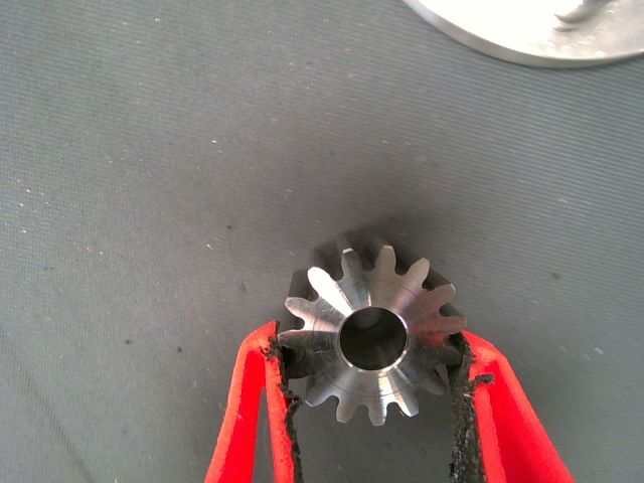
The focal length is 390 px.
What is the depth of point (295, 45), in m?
0.10
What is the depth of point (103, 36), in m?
0.10
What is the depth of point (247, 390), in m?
0.07
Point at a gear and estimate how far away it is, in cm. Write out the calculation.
Pixel: (372, 344)
Edges: (341, 258), (412, 415)
Size in the image = √((412 − 341)² + (415 − 258)²) = 172 px
True size ≈ 3.8 cm
Depth = focal length × true size ÷ size in the image = 390 × 3.8 ÷ 172 = 8.6 cm
